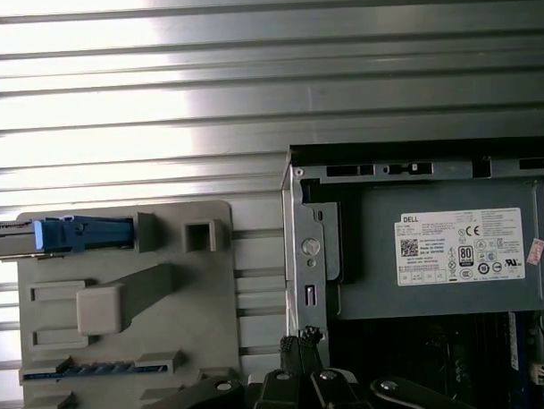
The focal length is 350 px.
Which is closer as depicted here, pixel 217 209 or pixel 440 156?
pixel 440 156

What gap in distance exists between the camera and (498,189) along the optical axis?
208 millimetres

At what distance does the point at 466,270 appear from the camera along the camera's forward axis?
20.6 centimetres

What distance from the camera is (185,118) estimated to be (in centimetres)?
36.9

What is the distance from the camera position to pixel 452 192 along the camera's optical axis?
0.21 meters

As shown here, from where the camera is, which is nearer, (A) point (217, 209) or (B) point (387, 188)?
(B) point (387, 188)

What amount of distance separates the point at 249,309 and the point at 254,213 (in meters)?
0.10

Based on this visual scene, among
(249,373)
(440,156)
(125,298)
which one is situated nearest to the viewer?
(440,156)

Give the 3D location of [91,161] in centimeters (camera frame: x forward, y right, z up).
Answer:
(36.7, -18.7, 4.4)

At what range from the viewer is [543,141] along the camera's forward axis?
19.7 cm

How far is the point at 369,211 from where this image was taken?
0.677 ft

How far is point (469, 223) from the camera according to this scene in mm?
207

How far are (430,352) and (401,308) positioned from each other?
0.573 ft

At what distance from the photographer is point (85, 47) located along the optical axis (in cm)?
37.2

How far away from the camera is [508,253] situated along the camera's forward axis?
8.11 inches

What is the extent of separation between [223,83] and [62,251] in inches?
9.03

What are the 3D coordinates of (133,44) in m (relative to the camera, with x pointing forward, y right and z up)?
(0.372, -0.145, 0.167)

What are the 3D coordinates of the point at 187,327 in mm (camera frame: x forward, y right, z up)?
(352, -85, -123)

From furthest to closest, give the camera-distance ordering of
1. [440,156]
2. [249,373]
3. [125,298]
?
[249,373] > [125,298] > [440,156]

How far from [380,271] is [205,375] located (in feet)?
0.75

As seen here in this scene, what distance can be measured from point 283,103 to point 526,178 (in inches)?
9.15

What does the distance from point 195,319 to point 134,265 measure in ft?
0.27

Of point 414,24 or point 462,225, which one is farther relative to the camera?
point 414,24
